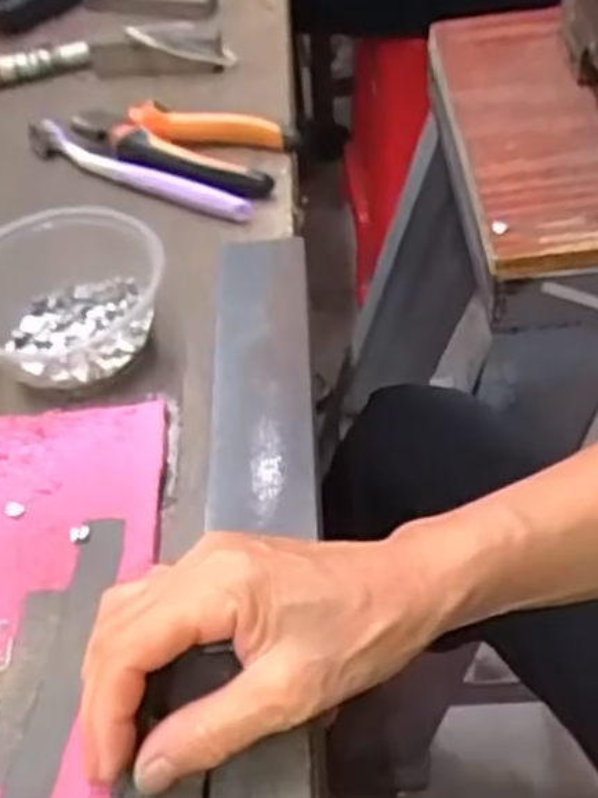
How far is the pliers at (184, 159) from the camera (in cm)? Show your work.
Opposite edges: (72, 117), (270, 197)
Physical span across the view: about 13.5 cm
Span in pixels = sqrt((270 - 72)^2 + (197 - 117)^2) = 214 px
Focal length: about 900 px
Distance from the camera = focal length * physical span / span in pixels = 900 * 13.5 / 214 = 56.8 cm
